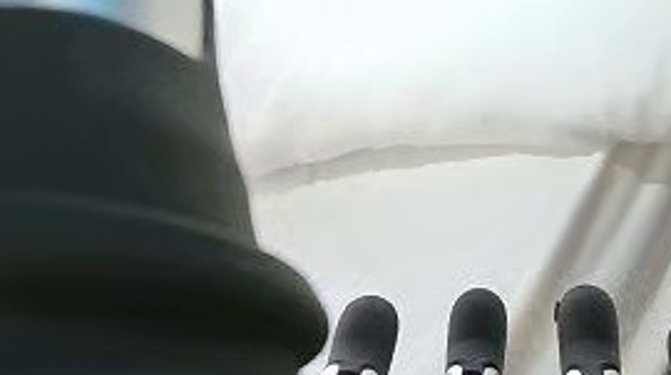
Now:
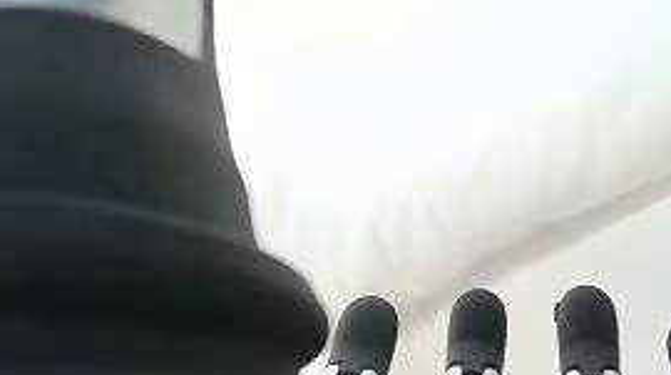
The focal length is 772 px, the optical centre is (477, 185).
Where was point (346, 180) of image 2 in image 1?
[282, 49]
